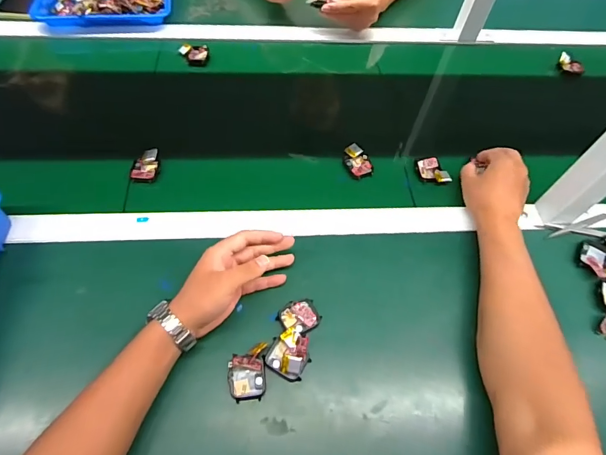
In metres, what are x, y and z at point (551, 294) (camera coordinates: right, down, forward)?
(0.330, 0.090, 0.510)

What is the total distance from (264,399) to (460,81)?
74.4cm

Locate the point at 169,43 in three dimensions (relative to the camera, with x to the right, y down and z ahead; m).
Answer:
(-0.241, -0.331, 0.691)

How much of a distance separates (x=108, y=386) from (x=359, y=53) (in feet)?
2.43

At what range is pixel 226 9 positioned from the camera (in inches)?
30.65

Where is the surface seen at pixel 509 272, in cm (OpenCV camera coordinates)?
(23.6, 5.1, 43.7)

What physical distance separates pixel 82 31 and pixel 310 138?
0.68 meters

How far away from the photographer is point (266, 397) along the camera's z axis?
1.333 ft

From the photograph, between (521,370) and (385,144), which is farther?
(385,144)

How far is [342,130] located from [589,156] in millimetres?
799

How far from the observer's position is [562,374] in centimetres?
36.3

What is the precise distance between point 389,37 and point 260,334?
0.63 m

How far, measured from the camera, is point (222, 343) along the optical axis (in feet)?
1.39

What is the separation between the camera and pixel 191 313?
0.39m

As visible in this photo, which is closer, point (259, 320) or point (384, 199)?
point (259, 320)

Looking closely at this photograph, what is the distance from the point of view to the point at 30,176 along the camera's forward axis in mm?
813

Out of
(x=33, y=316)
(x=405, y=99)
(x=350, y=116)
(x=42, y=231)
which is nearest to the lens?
(x=33, y=316)

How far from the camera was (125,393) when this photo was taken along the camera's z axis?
35.4 cm

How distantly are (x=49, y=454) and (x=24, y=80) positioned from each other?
3.496 feet

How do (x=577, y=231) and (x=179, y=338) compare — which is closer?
(x=179, y=338)

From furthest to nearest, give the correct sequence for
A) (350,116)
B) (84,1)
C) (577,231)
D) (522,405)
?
1. (350,116)
2. (84,1)
3. (577,231)
4. (522,405)

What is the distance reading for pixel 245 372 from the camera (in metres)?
0.42

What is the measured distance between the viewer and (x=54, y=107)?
118.9cm
